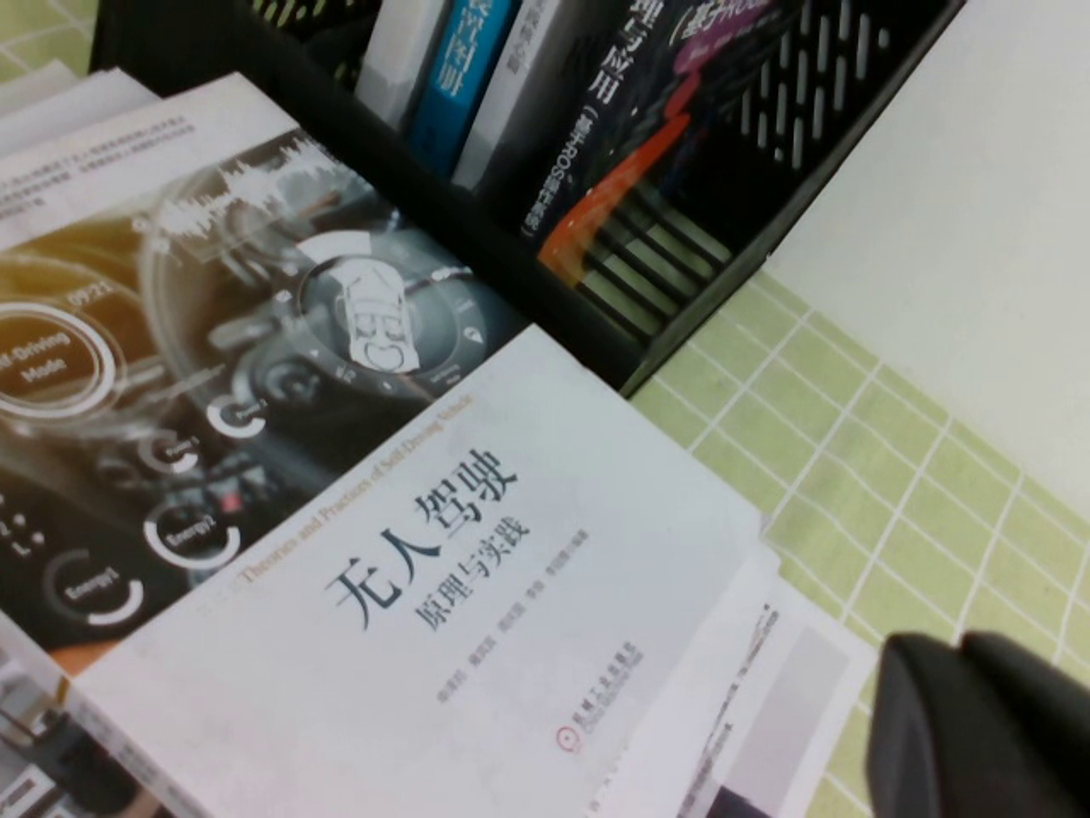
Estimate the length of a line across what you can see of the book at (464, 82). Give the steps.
Physical size ~ 2.1 cm
Endpoints: (431, 69), (484, 90)
Apparent size = sqrt((484 - 431)**2 + (90 - 69)**2) = 57 px
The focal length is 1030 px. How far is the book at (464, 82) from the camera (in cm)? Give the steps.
Distance from the camera = focal length * physical size / apparent size = 1030 * 2.1 / 57 = 37.9 cm
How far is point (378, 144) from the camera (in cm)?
33.4
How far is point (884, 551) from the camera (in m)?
0.457
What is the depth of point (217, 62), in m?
0.350
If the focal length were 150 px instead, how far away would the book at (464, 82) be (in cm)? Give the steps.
Distance from the camera = focal length * physical size / apparent size = 150 * 2.1 / 57 = 5.5 cm
